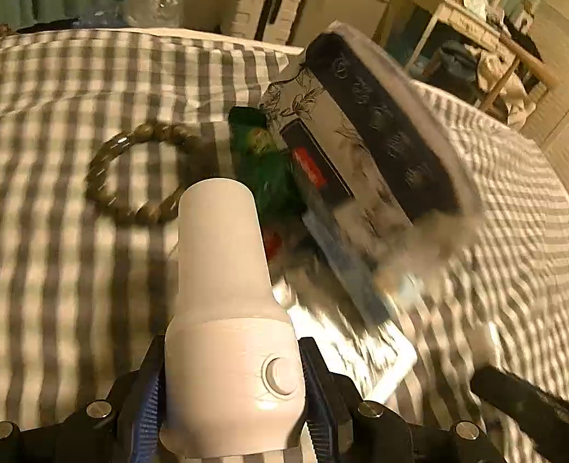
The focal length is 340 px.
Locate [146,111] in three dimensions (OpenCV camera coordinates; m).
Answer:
(-0.093, -0.086, 0.212)

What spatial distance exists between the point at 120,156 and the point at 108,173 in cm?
1.6

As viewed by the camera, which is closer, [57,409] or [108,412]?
[108,412]

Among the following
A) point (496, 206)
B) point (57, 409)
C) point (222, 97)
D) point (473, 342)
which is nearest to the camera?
point (57, 409)

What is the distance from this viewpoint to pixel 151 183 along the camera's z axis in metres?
0.188

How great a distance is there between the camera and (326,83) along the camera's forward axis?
148 millimetres

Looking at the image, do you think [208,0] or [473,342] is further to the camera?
[208,0]

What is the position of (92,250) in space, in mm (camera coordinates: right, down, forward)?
(-98, 9, 155)

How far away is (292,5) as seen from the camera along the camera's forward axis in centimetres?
124.2

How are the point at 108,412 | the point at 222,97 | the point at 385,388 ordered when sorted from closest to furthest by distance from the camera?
the point at 108,412
the point at 385,388
the point at 222,97

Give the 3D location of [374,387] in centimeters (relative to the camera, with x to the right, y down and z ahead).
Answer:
(5.1, 8.2, 16.5)

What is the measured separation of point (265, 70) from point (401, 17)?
179.0 centimetres

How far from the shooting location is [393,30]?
1.628 metres

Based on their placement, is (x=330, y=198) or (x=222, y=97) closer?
(x=330, y=198)

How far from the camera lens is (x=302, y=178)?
6.54 inches

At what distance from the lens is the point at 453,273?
0.233m

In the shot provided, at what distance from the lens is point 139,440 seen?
6.3 centimetres

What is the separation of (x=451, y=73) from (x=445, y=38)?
0.885 ft

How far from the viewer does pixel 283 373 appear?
8.7 centimetres

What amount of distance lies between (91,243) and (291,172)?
110 millimetres

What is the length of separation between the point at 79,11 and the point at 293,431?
2077mm

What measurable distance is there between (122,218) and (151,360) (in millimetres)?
104

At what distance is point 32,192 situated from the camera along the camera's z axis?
15.6 cm
